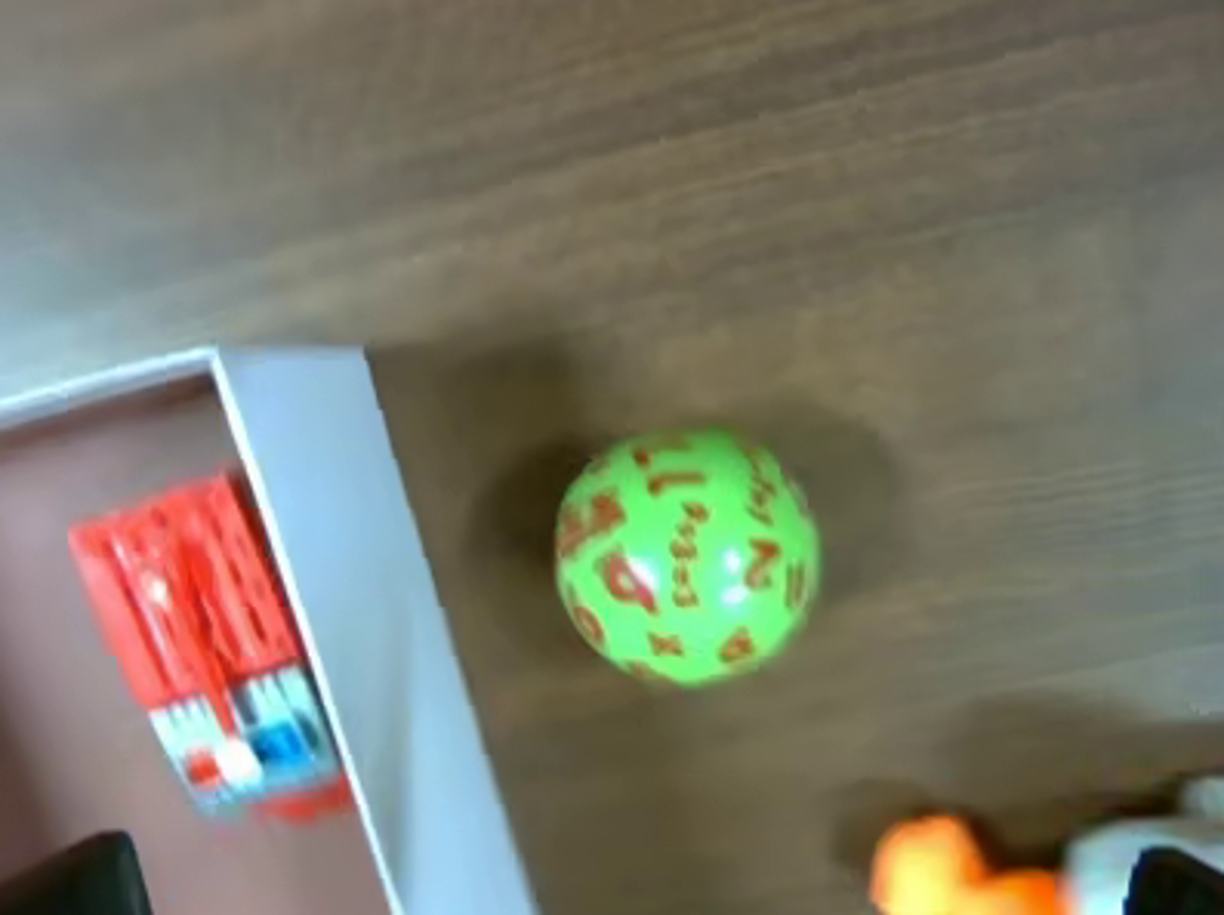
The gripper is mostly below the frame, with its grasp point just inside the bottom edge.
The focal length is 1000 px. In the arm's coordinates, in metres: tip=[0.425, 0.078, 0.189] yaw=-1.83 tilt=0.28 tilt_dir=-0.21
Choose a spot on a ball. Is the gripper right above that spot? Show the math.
Ball: at (682, 519)
Where the gripper would land: (662, 585)
Gap right in the image: about 0.004 m
Gap up in the image: about 0.016 m
Image right, in the arm's axes = (cos(yaw), sin(yaw)) = (cos(-1.83), sin(-1.83)) = (-0.256, -0.967)
Image up, in the arm's axes = (-sin(yaw), cos(yaw)) = (0.967, -0.256)
Move = gap right * image right + gap up * image up = 0.004 * (-0.256, -0.967) + 0.016 * (0.967, -0.256) = (0.014, -0.008) m
Goal = tip + move = (0.425, 0.078) + (0.014, -0.008) = (0.439, 0.070) m
Distance to move = sqrt(0.014^2 + (-0.008)^2) = 0.016 m
Lined up (within 0.02 m)? 0.016 < 0.02, so yes
